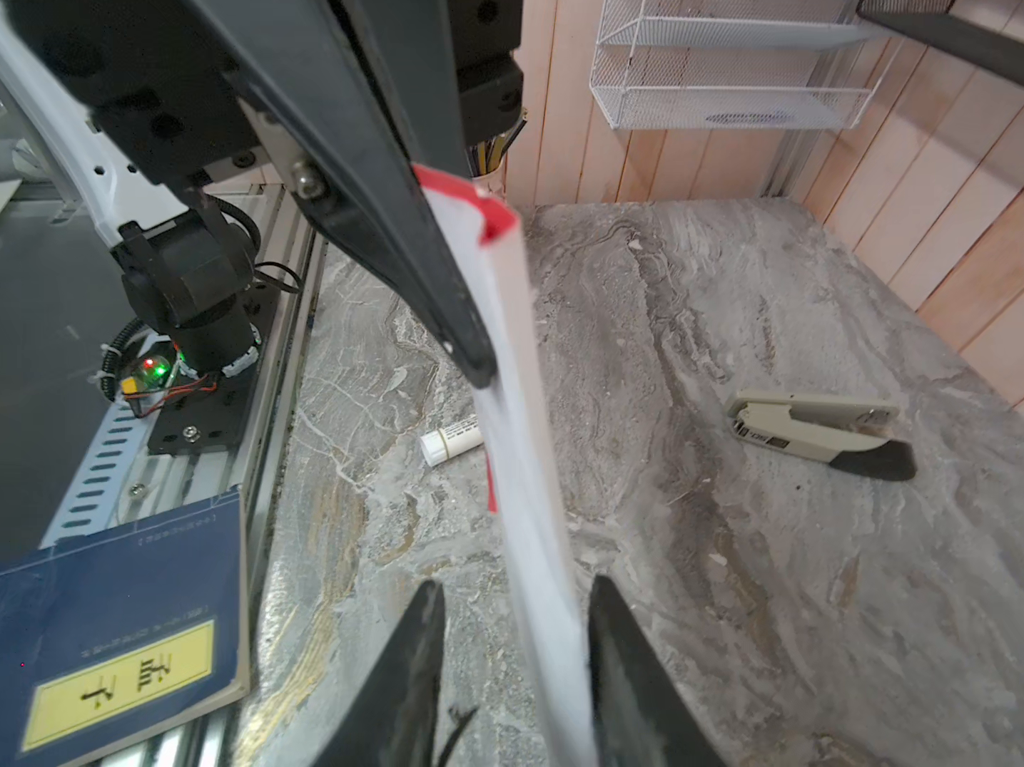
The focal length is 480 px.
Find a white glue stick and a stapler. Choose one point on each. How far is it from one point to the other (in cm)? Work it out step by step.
White glue stick: at (454, 438), depth ≈ 39.3 cm
Stapler: at (801, 423), depth ≈ 42.1 cm
Difference across the image ≈ 30.3 cm
Depth difference = 42.1 - 39.3 = 2.8 cm
Distance = √(difference across the image² + depth difference²) = √(30.3² + 2.8²) = 30.4 cm
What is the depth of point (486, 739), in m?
0.282
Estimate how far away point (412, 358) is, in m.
0.479
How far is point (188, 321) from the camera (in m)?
0.391
